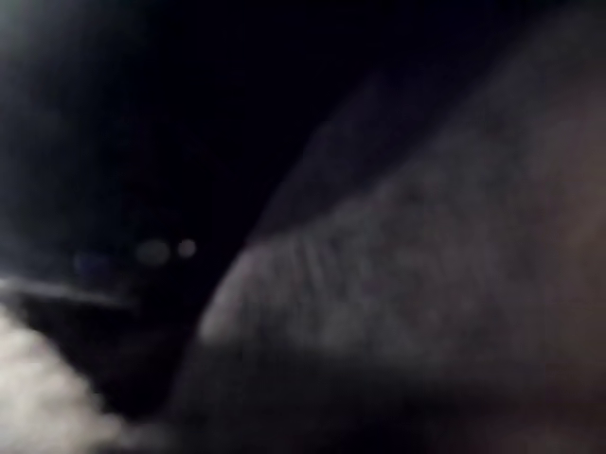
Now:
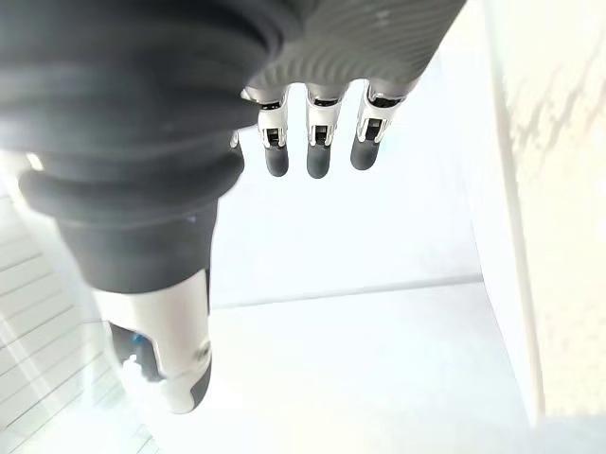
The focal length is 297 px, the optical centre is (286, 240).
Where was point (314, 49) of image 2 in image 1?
moved
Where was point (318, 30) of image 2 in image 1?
moved
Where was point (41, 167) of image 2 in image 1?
moved
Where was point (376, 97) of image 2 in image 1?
moved
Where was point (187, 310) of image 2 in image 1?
moved
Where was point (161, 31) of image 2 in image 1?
moved
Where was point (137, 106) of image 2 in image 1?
moved
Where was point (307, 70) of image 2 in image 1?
moved
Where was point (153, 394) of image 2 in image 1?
moved
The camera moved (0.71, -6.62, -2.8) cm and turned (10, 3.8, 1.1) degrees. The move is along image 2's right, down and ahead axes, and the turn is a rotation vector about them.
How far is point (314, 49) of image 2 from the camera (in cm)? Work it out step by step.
Match in image 1: it moved, so can't triangulate
Estimated depth ≈ 7.2 cm
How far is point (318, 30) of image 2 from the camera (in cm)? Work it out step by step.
Match in image 1: it moved, so can't triangulate
Estimated depth ≈ 6.6 cm
